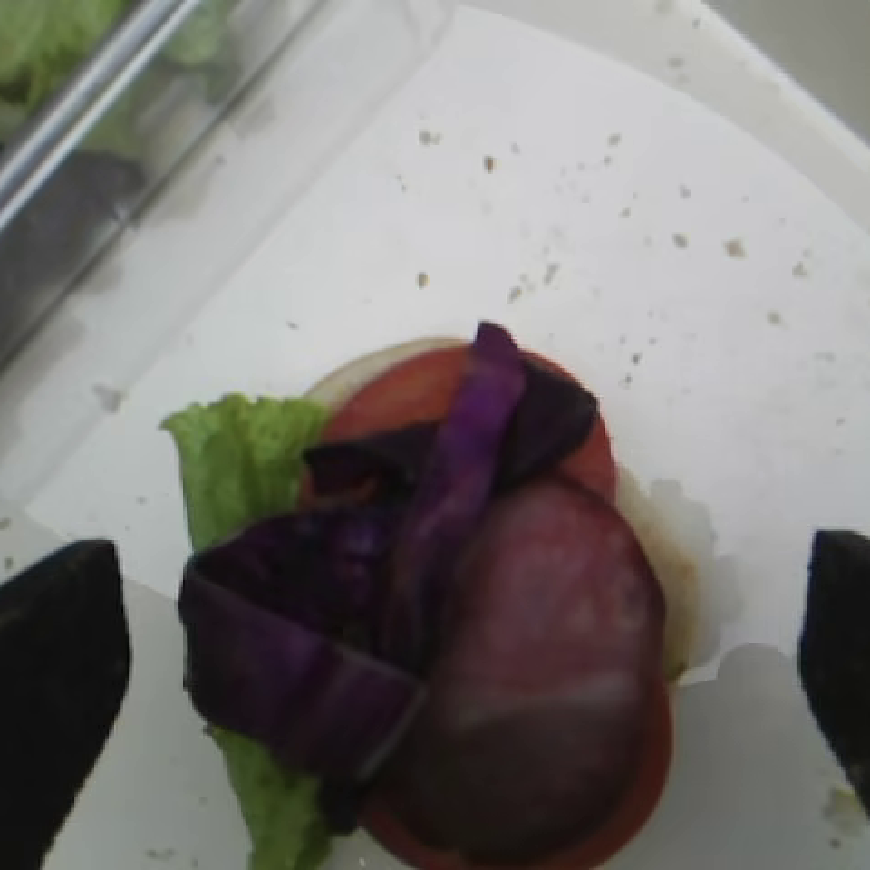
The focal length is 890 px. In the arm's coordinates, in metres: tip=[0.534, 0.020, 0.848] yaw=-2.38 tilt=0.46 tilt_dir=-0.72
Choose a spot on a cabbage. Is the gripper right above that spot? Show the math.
Cabbage: at (370, 580)
Where the gripper would land: (472, 576)
Gap right in the picture: about -0.015 m
Gap up in the picture: about 0.000 m
Picture right, in the arm's axes = (cos(yaw), sin(yaw)) = (cos(-2.38), sin(-2.38)) = (-0.724, -0.690)
Picture up, in the arm's axes = (-sin(yaw), cos(yaw)) = (0.690, -0.724)
Move = gap right * picture right + gap up * picture up = -0.015 * (-0.724, -0.690) + 0.000 * (0.690, -0.724) = (0.011, 0.010) m
Target = tip + move = (0.534, 0.020) + (0.011, 0.010) = (0.545, 0.030) m
Distance to move = sqrt(0.011^2 + 0.010^2) = 0.015 m
Lined up (within 0.02 m)? 0.015 < 0.02, so yes
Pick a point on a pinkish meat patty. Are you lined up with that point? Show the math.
Pinkish meat patty: at (541, 680)
Where the gripper would land: (472, 576)
Gap right in the picture: about 0.011 m
Gap up in the picture: about -0.016 m
Picture right, in the arm's axes = (cos(yaw), sin(yaw)) = (cos(-2.38), sin(-2.38)) = (-0.724, -0.690)
Picture up, in the arm's axes = (-sin(yaw), cos(yaw)) = (0.690, -0.724)
Move = gap right * picture right + gap up * picture up = 0.011 * (-0.724, -0.690) + (-0.016) * (0.690, -0.724) = (-0.019, 0.004) m
Target = tip + move = (0.534, 0.020) + (-0.019, 0.004) = (0.515, 0.024) m
Distance to move = sqrt((-0.019)^2 + 0.004^2) = 0.019 m
Lined up (within 0.02 m)? 0.019 < 0.02, so yes
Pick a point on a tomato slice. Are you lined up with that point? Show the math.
Tomato slice: at (577, 463)
Where the gripper would land: (472, 576)
Gap right in the picture: about 0.019 m
Gap up in the picture: about 0.018 m
Picture right, in the arm's axes = (cos(yaw), sin(yaw)) = (cos(-2.38), sin(-2.38)) = (-0.724, -0.690)
Picture up, in the arm's axes = (-sin(yaw), cos(yaw)) = (0.690, -0.724)
Move = gap right * picture right + gap up * picture up = 0.019 * (-0.724, -0.690) + 0.018 * (0.690, -0.724) = (-0.001, -0.026) m
Target = tip + move = (0.534, 0.020) + (-0.001, -0.026) = (0.533, -0.006) m
Distance to move = sqrt((-0.001)^2 + (-0.026)^2) = 0.026 m
Lined up (within 0.02 m)? 0.026 >= 0.02, so no
